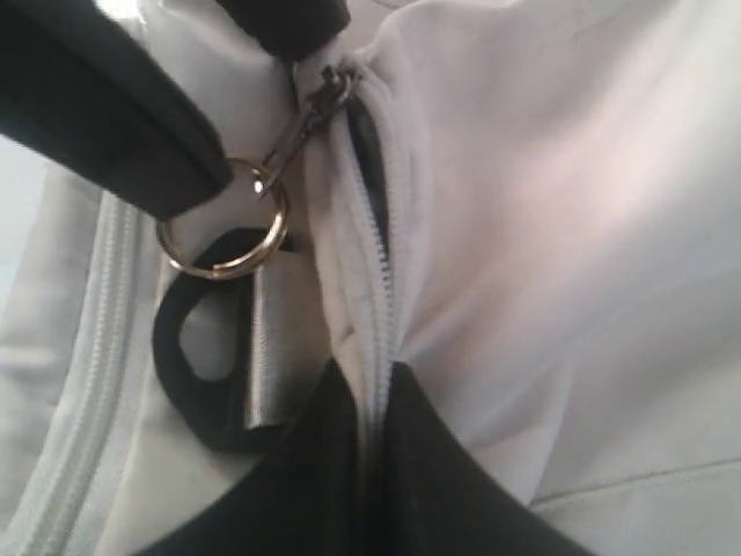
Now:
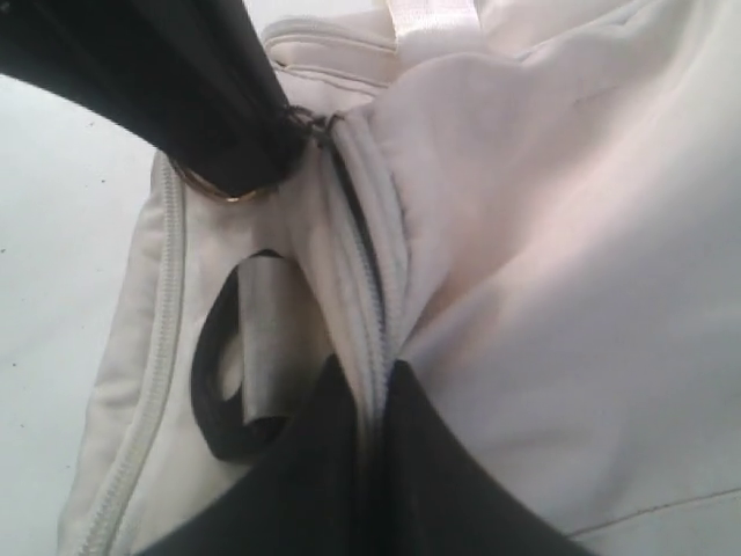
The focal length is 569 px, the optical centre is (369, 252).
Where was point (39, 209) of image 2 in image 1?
out of view
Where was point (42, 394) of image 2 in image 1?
out of view
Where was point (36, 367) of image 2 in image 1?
out of view
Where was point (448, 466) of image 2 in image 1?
on the gripper
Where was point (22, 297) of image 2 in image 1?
out of view
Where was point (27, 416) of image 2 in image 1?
out of view
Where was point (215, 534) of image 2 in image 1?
on the gripper
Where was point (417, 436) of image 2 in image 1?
on the gripper
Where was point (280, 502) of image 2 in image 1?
on the gripper
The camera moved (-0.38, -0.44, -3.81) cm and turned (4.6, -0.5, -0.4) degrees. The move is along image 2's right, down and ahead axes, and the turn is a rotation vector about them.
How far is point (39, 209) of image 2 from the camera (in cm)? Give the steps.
Match in image 1: out of view, so can't triangulate
Depth by eye ~ 38.5 cm
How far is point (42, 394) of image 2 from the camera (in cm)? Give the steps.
Match in image 1: out of view, so can't triangulate
Depth by eye ~ 32.6 cm
